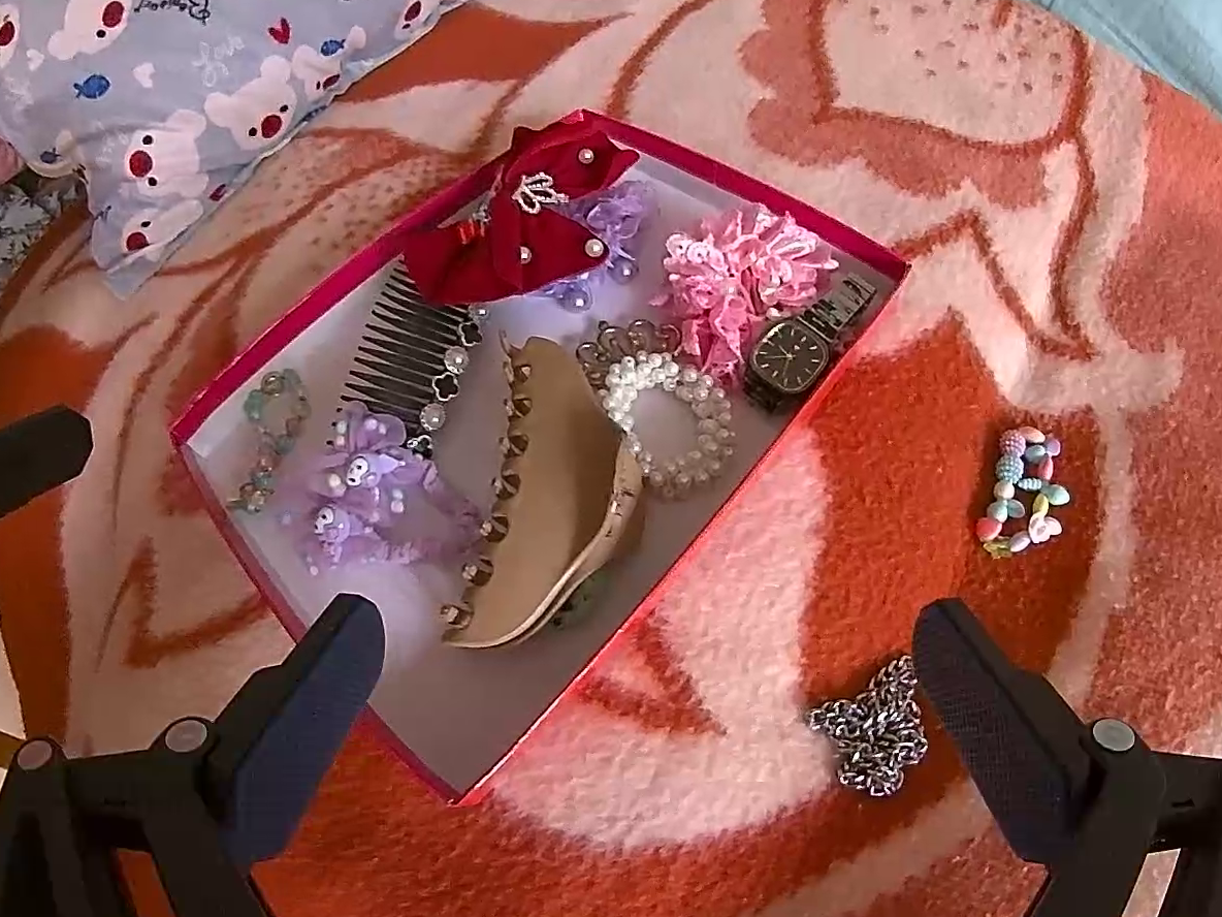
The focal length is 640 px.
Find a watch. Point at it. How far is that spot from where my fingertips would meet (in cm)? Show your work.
Where the fingertips would meet: at (648, 591), depth ≈ 12.9 cm
Watch: at (794, 353), depth ≈ 24.7 cm
Ahead = object depth - fingertip depth = 24.7 - 12.9 = 11.8 cm
Right of the fingertips ≈ 5.9 cm
Down from the fingertips ≈ -6.1 cm
Straight-line distance = √(ahead² + right² + down²) = √(11.8² + 5.9² + (-6.1)²) = 14.5 cm
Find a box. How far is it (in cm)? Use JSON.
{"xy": [455, 712], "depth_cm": 19.5}
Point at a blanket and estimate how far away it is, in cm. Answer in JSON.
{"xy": [668, 875], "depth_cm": 16.8}
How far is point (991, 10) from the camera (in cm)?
33.3
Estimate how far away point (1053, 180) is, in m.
0.322
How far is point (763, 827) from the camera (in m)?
0.178
